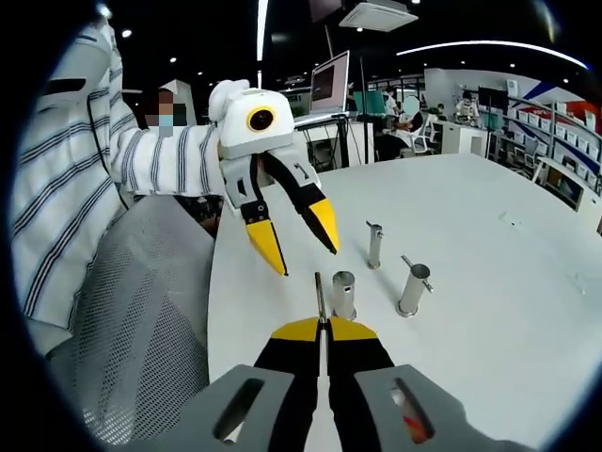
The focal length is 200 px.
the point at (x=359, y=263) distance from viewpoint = 11 inches
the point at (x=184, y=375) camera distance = 6 inches
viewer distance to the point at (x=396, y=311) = 8 inches
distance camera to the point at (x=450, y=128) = 97 inches
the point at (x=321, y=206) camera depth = 7 inches
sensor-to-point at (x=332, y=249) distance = 7 inches
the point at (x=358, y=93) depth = 62 inches
